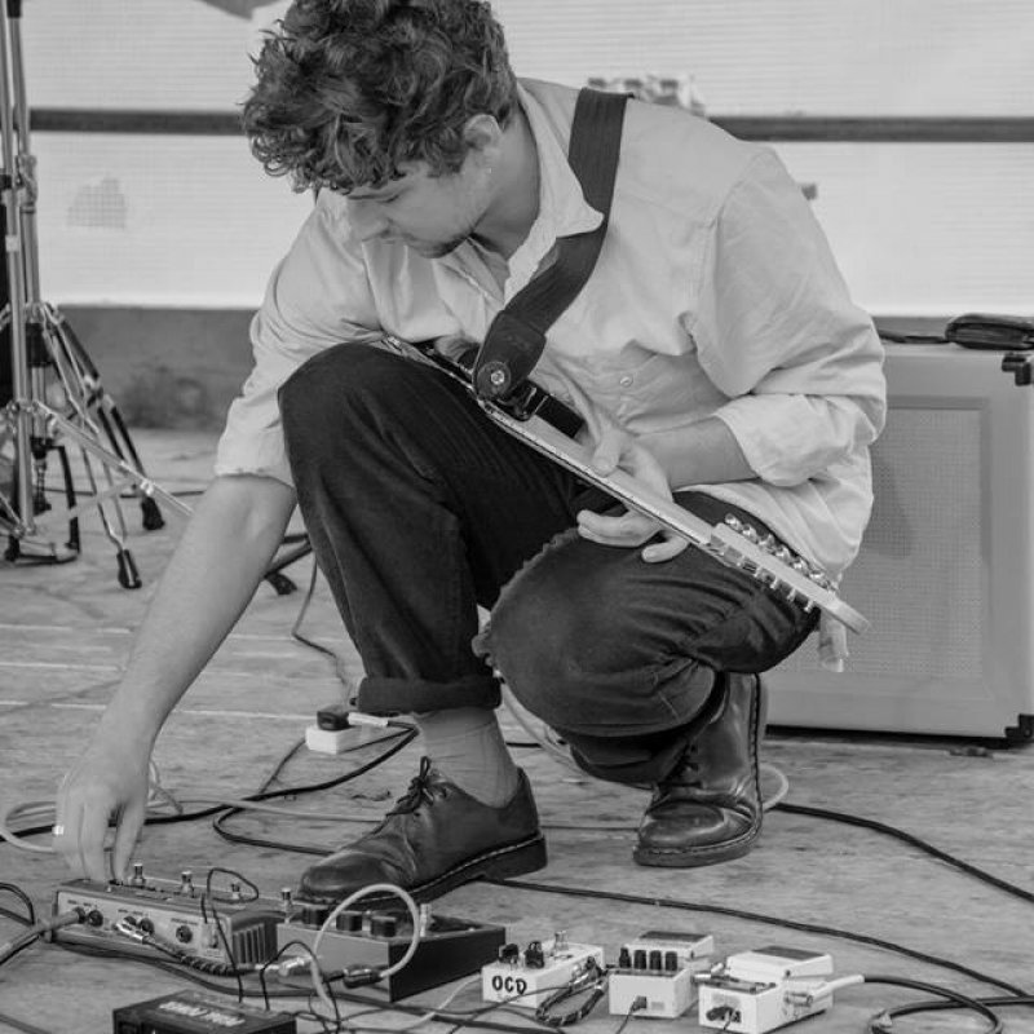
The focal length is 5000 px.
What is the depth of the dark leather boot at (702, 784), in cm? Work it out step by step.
Edges: (756, 675), (679, 869)
Actual size ≈ 23.7 cm
Size in pixels = √((756 − 679)² + (869 − 675)²) = 209 px
Distance = focal length × actual size / size in pixels = 5000 × 23.7 / 209 = 567.0 cm
